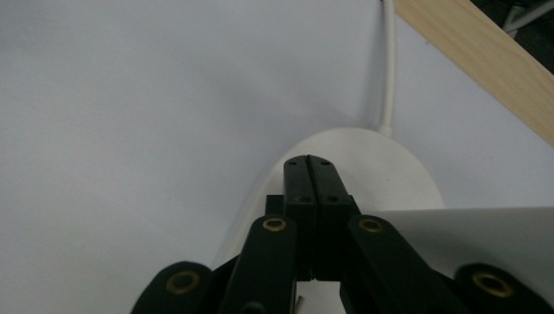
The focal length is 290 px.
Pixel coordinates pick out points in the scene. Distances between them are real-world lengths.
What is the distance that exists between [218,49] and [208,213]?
9.0 cm

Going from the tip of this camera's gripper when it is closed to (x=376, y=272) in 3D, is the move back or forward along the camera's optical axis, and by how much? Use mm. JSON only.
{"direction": "back", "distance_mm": 59}

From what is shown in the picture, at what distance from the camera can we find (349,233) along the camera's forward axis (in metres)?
0.068

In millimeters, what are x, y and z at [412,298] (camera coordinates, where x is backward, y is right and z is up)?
(-47, 23, -24)

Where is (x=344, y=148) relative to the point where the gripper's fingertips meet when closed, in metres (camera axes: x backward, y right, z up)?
(-0.025, 0.024, 0.011)

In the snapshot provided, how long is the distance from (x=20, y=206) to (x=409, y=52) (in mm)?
233

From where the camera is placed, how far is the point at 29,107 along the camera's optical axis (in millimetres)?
128

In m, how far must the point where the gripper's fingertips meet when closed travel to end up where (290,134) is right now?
0.050

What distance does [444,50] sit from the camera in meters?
0.204

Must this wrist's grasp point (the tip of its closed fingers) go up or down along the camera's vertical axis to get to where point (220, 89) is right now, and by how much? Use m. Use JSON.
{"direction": "up", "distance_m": 0.043}

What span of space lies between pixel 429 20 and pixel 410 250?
0.683 feet

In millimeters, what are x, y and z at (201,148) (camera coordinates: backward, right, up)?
(-144, -38, 4)

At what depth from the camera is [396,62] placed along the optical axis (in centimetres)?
18.9

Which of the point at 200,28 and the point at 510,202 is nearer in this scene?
the point at 200,28

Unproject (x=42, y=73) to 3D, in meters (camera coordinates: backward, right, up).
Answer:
(-0.133, -0.110, 0.039)

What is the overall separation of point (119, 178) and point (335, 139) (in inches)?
4.07

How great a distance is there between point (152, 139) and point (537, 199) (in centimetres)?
25.4

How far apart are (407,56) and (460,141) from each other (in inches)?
2.66

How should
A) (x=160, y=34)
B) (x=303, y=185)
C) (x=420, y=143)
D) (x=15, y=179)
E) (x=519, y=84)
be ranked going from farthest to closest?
(x=519, y=84) → (x=420, y=143) → (x=160, y=34) → (x=15, y=179) → (x=303, y=185)

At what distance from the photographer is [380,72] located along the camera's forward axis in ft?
0.606

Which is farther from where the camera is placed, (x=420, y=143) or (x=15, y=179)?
(x=420, y=143)

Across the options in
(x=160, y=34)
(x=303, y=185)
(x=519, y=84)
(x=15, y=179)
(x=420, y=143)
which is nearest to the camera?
(x=303, y=185)

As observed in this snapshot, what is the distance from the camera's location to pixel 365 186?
0.442ft

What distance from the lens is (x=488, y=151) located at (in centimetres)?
19.4

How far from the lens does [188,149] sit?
0.468ft

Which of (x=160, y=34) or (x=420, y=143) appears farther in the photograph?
(x=420, y=143)

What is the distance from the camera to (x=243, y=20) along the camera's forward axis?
0.166m
